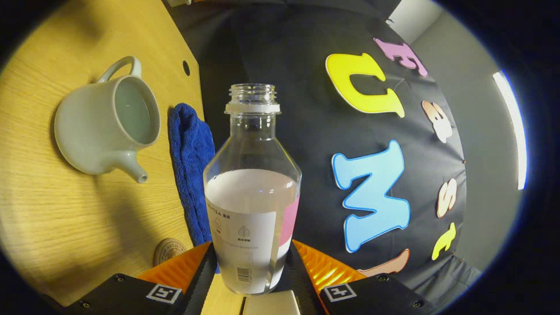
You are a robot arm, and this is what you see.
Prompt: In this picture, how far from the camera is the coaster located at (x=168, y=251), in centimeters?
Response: 17.2

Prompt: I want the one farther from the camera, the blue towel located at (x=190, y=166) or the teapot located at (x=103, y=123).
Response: blue towel

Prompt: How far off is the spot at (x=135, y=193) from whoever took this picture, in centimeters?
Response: 16.5

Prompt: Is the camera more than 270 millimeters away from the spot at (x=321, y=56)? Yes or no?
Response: Yes.

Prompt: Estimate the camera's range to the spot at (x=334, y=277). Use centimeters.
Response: 7.7

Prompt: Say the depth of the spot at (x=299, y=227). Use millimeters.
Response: 533

